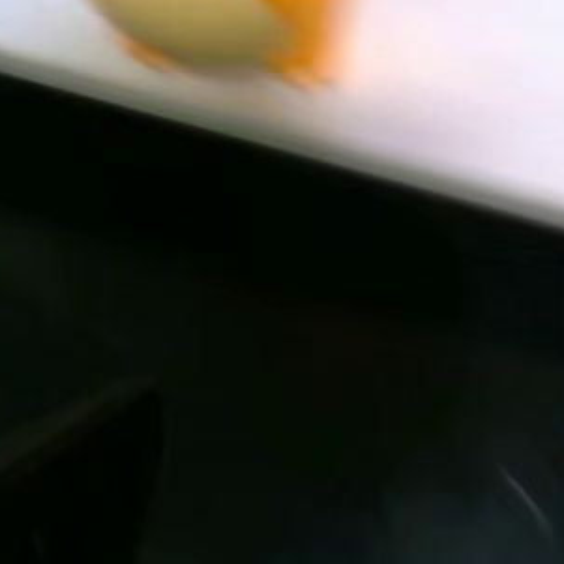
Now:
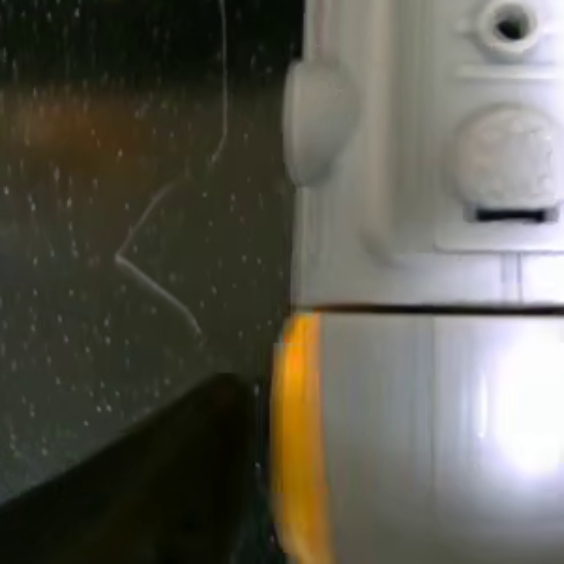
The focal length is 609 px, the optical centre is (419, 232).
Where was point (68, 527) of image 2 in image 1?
on the gripper
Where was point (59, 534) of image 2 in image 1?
on the gripper
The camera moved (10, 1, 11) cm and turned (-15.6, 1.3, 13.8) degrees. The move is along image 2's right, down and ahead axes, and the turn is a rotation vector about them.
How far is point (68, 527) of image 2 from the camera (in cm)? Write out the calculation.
Match in image 1: it moves with the camera, so can't triangulate
Depth ≈ 5.3 cm
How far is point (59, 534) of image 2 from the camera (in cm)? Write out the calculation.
Match in image 1: it moves with the camera, so can't triangulate
Depth ≈ 5.2 cm
